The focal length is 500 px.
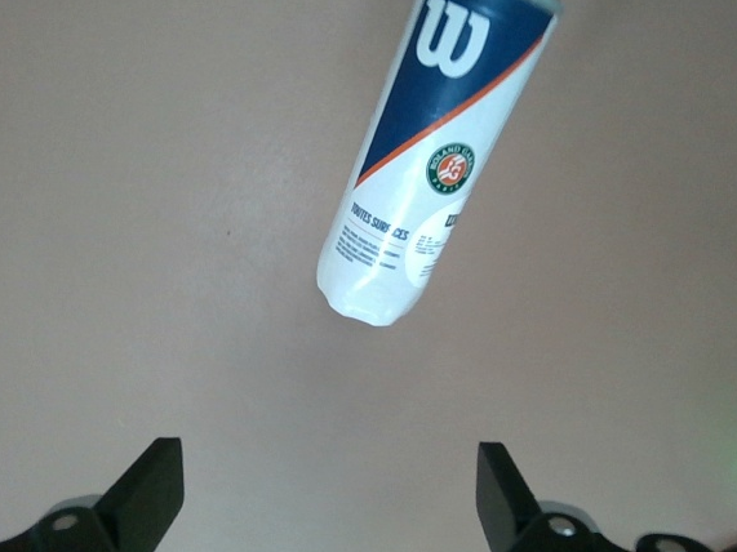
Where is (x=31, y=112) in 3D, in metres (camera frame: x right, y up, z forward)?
(-0.234, 0.113, 0.343)

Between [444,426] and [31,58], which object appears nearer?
[31,58]

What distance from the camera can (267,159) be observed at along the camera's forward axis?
35.2 cm

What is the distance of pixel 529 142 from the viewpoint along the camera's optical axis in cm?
34.0

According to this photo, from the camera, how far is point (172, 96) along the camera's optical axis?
334 millimetres

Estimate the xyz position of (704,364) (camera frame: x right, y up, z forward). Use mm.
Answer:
(283, -75, 421)

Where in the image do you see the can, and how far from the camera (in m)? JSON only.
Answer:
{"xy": [430, 161], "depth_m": 0.276}

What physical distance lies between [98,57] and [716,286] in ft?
1.557

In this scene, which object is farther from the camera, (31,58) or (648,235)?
(648,235)

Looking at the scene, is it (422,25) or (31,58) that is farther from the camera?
(31,58)

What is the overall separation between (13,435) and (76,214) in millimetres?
276

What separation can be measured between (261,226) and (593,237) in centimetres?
24.7

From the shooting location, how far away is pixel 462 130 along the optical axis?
0.268 metres

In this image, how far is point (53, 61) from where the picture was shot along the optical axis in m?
0.326

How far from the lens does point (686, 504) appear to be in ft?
1.657

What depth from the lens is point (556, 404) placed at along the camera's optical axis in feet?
1.471

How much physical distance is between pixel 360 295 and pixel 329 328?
108 millimetres

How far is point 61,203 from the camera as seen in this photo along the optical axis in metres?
0.374
